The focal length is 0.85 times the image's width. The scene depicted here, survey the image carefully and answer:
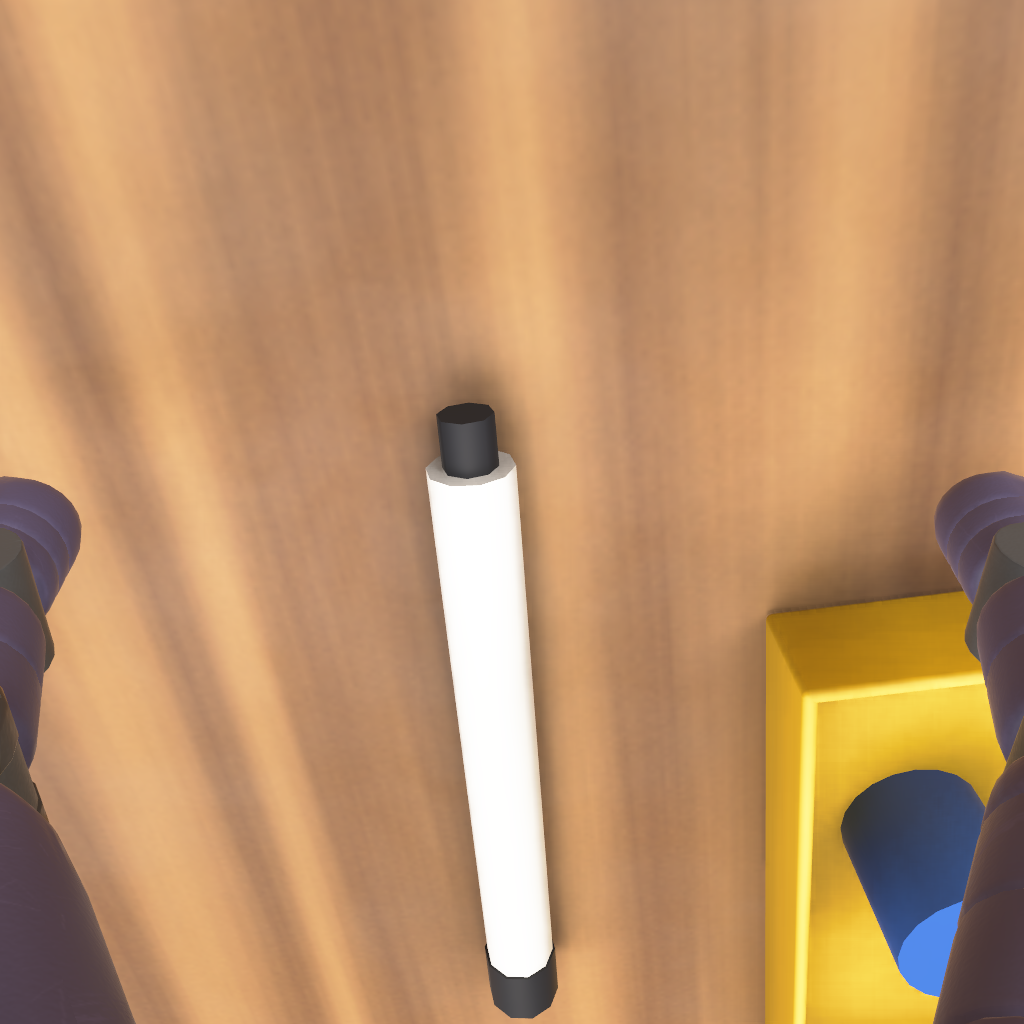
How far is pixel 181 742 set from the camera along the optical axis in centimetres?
19.3

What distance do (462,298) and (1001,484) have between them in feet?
0.29

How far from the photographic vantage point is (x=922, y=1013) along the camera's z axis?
9.42 inches

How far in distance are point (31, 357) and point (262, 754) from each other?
0.10 m

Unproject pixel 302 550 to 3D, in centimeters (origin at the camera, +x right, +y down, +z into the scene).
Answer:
(-4.1, 0.7, 17.0)

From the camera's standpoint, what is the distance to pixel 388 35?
0.424 feet

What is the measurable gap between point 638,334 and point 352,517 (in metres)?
0.06

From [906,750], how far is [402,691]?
0.367ft

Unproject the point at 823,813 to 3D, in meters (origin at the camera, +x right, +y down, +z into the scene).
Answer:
(0.072, 0.070, 0.202)

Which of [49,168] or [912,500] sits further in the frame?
[912,500]

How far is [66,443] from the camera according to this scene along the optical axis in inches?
6.26

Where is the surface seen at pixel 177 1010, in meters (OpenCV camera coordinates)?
(-0.091, 0.135, 0.237)

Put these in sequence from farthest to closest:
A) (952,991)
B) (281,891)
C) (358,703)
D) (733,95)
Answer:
(281,891), (358,703), (733,95), (952,991)

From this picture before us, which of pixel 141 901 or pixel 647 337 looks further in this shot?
pixel 141 901

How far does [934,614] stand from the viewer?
17.1 cm

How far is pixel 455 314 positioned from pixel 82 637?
0.337 ft

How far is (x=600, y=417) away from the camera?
0.16m

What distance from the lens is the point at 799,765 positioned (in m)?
0.17

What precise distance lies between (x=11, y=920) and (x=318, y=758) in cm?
13.4

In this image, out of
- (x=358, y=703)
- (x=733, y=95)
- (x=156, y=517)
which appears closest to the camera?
(x=733, y=95)

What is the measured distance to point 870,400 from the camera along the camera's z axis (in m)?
0.16

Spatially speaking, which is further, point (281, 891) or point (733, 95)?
point (281, 891)

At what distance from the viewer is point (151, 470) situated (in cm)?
16.2
